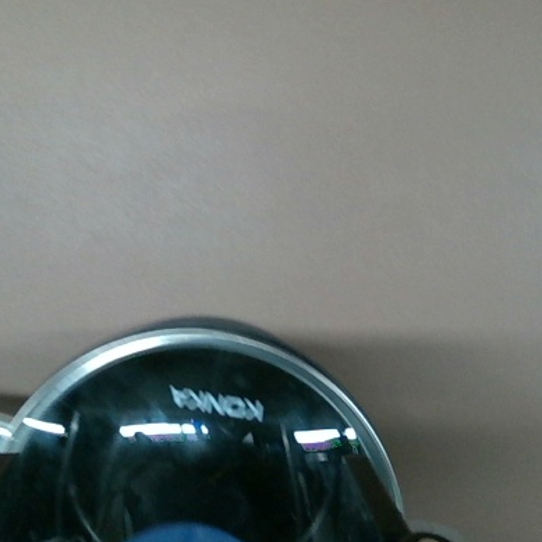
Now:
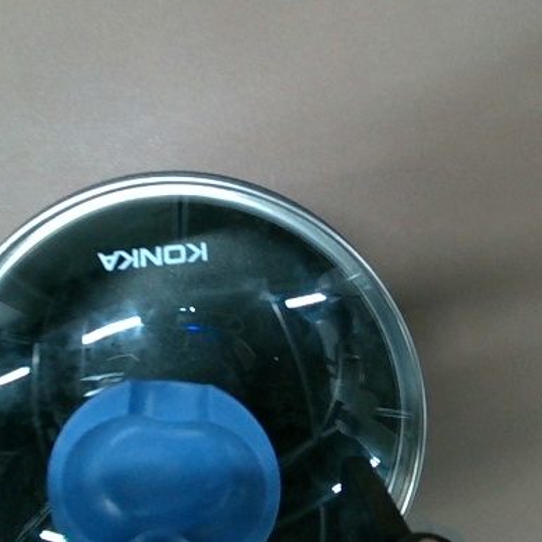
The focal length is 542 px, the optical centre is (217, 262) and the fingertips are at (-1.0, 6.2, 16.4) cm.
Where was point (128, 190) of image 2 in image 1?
[211, 339]
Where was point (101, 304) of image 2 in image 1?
[157, 419]
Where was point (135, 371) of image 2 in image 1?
[168, 477]
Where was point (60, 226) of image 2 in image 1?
[145, 349]
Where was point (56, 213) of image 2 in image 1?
[144, 337]
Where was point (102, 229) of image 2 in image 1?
[180, 366]
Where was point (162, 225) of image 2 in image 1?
[231, 379]
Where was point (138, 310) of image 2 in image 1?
[186, 432]
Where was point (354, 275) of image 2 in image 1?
[367, 446]
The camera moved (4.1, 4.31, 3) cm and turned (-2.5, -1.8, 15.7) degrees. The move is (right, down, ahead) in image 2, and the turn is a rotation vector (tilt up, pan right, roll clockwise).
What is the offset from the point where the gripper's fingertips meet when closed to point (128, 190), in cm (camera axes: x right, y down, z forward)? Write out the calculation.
Same point in image 1: (211, 339)
Lens distortion: small
Corrected for the turn = (211, 339) rotated by (2.5, 1.8, -15.7) degrees = (246, 312)
Disparity in y = 312 − 190 = 122 px
Pixels from centre = 312 − 262 = 50 px
Depth = (focal length × move down − pixels from centre × move ahead) ÷ disparity = (542 × 4.31 − 50 × 3) ÷ 122 = (2336.02 − 150) ÷ 122 = 2186.02 ÷ 122 = 17.9 cm
Right of the camera = (x − centre x) × depth ÷ focal length = (128 − 217) × 17.9 ÷ 542 = -2.9 cm
Down from the camera = (y − centre y) × depth ÷ focal length = (190 − 262) × 17.9 ÷ 542 = -2.4 cm
From the fingertips = (right, down, depth) − fingertips = (-2.9, -2.4, 17.9) − (-1.0, 6.2, 16.4) = (-1.9, -8.6, 1.5) cm
Between the fingers? no
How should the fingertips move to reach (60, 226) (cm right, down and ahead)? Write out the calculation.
Same point in image 1: (145, 349)
Lens distortion: small
Corrected for the turn = (145, 349) rotated by (2.5, 1.8, -15.7) degrees = (185, 339)
Disparity in x = 185 − 60 = 125 px
Pixels from centre = 185 − 217 = -32 px
Depth = (focal length × move right − pixels from centre × move ahead) ÷ disparity = (542 × 4.1 − (-32) × 3) ÷ 125 = (2222.2 − (-96)) ÷ 125 = 2318.2 ÷ 125 = 18.5 cm
Right of the camera = (x − centre x) × depth ÷ focal length = (60 − 217) × 18.5 ÷ 542 = -5.4 cm
Down from the camera = (y − centre y) × depth ÷ focal length = (226 − 262) × 18.5 ÷ 542 = -1.2 cm
From the fingertips = (right, down, depth) − fingertips = (-5.4, -1.2, 18.5) − (-1.0, 6.2, 16.4) = (-4.4, -7.4, 2.1) cm
Between the fingers? no
